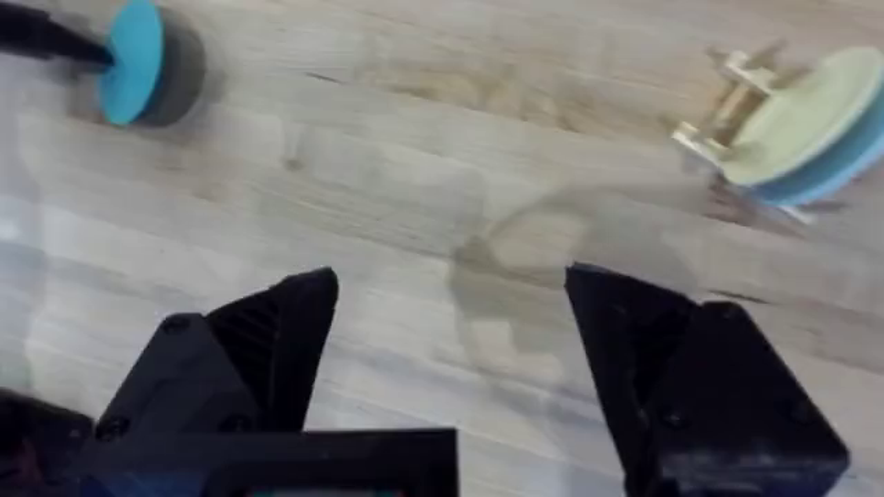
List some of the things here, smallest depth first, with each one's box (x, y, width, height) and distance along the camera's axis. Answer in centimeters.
blue plate: [750, 88, 134, 118], 32.4 cm
yellow plate: [721, 47, 163, 139], 34.4 cm
blue plate: [99, 0, 65, 126], 46.1 cm

